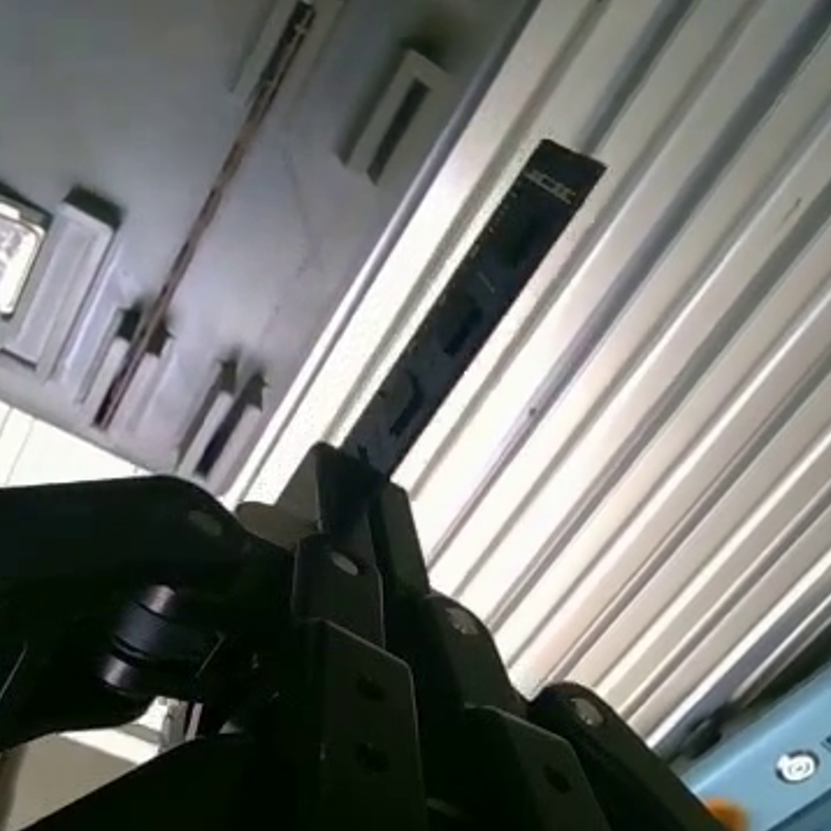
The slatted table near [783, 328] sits 31.3 cm from the camera.
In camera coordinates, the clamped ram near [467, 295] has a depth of 13.8 cm.
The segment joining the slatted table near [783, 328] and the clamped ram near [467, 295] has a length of 22.5 cm.
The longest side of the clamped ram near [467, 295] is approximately 5.6 cm.
